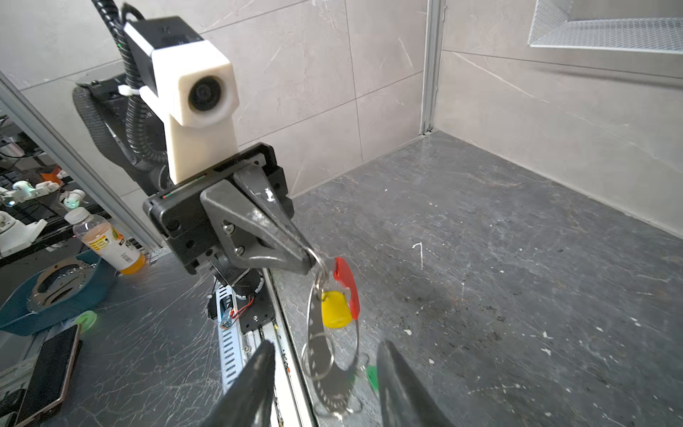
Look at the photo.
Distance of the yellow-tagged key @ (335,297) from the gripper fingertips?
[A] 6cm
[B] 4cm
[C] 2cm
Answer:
A
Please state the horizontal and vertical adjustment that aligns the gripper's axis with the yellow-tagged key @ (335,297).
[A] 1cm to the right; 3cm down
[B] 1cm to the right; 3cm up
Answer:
A
